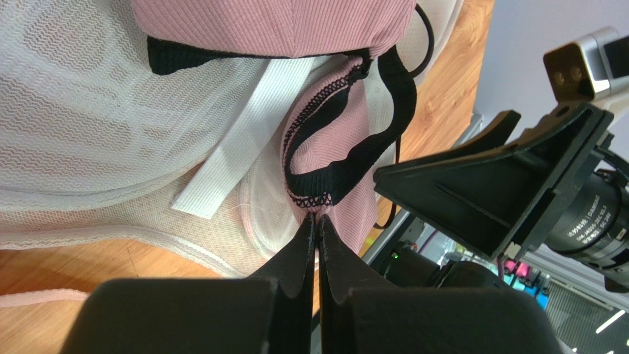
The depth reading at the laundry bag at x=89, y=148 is 0.122 meters.
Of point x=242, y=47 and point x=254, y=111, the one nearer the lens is point x=242, y=47.
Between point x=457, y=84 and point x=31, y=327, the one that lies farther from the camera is point x=457, y=84.
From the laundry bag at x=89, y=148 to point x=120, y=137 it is 0.012 meters.
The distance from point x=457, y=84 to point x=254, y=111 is 0.339 meters.
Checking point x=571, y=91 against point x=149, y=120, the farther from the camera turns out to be point x=571, y=91.
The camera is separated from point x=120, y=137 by 0.129 meters.
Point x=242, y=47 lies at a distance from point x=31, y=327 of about 0.143 meters.
